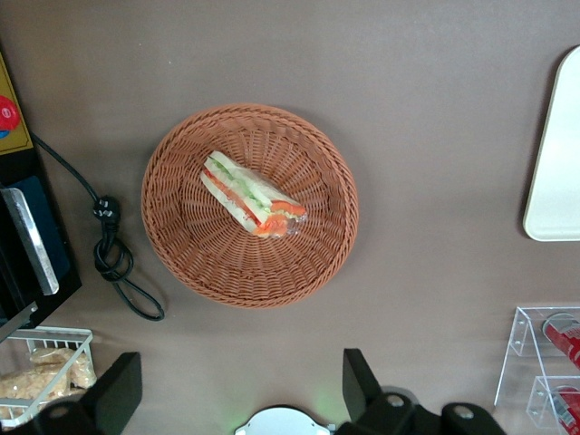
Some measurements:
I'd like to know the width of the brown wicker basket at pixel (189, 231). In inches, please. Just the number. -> 11.4
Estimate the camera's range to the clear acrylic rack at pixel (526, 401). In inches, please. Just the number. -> 25.5
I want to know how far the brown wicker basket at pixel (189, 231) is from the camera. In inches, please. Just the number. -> 21.0
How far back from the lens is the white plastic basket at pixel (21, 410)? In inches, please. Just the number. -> 20.0
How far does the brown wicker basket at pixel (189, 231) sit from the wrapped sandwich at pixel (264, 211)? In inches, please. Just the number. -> 7.4
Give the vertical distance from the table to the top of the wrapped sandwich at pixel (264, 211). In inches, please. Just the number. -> 5.1
